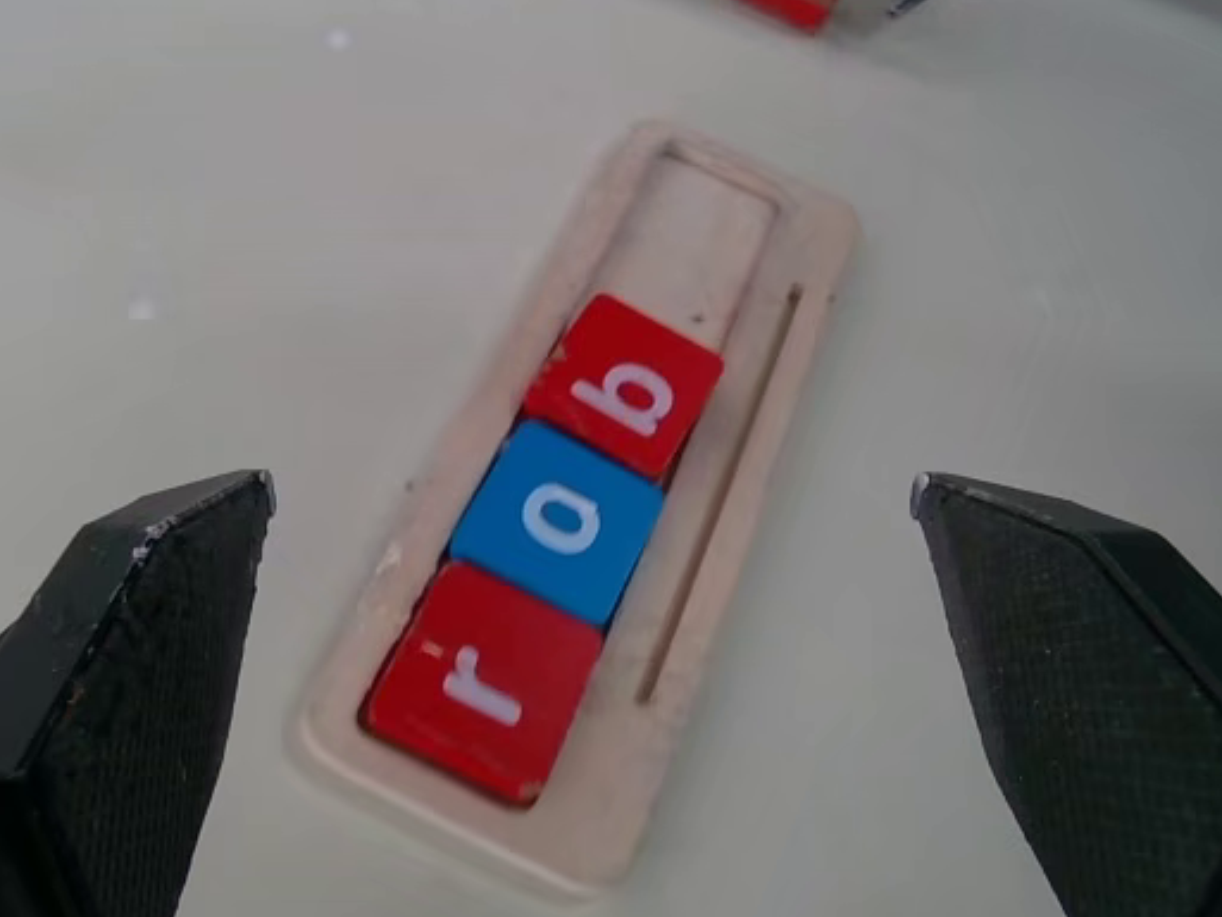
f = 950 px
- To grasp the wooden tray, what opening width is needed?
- approx. 0.062m
